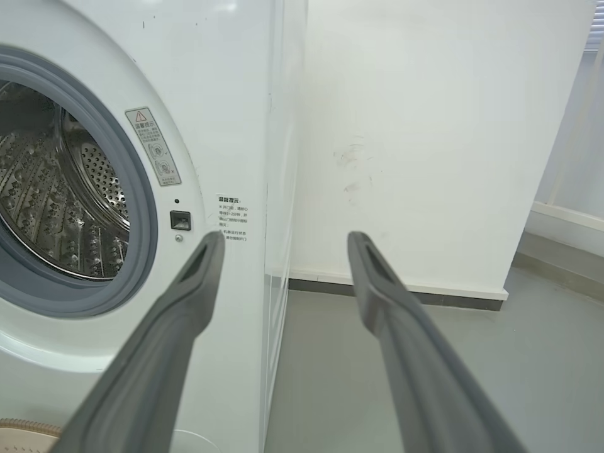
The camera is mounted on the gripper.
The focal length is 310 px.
Question: Of the two, the surface at column 102, row 43 and the surface at column 569, row 75, which one is farther back?
Answer: the surface at column 569, row 75

Question: how far away is the surface at column 585, row 162 from the camera in this shot
Answer: 125.7 cm

Question: How much farther into the scene does the surface at column 452, row 69 lie than the surface at column 193, row 266?
Answer: 70.7 cm

Question: Checking: how far is the surface at column 5, row 184 from my camera right now?
Answer: 54.7 cm

Question: How far away does the surface at column 170, row 163 sit from the point where this was shot?
Answer: 31.6 cm

Question: From the surface at column 193, row 266, how far is the surface at column 452, row 69?
Answer: 91.6 cm

